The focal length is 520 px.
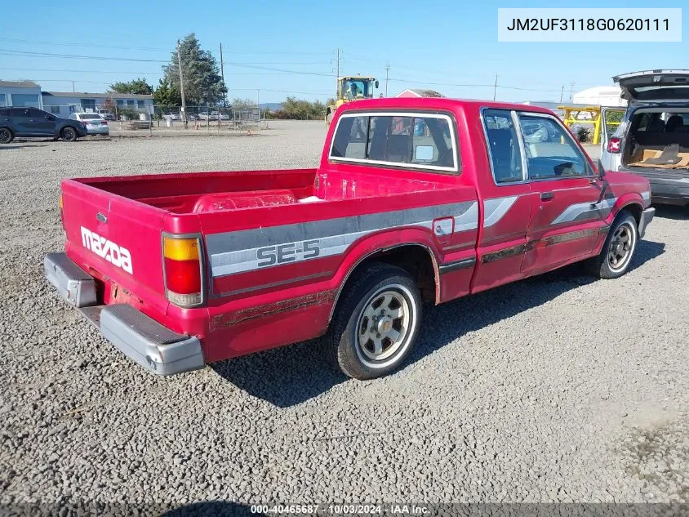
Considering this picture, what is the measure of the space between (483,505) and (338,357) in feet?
4.07

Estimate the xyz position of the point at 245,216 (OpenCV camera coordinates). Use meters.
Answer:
(-0.50, -0.21, 2.62)

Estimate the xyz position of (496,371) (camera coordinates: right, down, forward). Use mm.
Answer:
(1095, 810, 3737)

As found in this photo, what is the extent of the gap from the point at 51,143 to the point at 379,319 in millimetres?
24094

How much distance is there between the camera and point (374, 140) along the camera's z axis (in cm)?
460

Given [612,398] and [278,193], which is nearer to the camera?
[612,398]

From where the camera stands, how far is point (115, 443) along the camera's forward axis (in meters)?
2.83

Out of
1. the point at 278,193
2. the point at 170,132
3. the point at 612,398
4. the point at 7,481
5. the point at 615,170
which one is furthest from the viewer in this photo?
the point at 170,132

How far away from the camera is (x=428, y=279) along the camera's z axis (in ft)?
12.4

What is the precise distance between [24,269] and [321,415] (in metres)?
3.93

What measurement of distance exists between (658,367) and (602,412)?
92 cm

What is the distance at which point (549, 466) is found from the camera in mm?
2765

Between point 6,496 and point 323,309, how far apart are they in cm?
179

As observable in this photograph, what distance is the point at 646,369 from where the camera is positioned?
150 inches

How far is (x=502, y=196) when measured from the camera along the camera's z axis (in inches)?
155

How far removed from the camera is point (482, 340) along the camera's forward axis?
421 cm

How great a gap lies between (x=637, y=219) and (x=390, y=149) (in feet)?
11.1

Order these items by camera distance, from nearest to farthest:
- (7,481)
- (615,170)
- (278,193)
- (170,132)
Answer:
(7,481) < (278,193) < (615,170) < (170,132)

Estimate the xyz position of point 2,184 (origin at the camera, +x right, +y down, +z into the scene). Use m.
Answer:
(-7.12, -1.55, 10.80)

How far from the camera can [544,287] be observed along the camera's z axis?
5513 mm

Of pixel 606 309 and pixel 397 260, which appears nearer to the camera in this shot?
pixel 397 260

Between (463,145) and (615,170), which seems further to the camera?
(615,170)

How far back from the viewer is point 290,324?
9.66 ft
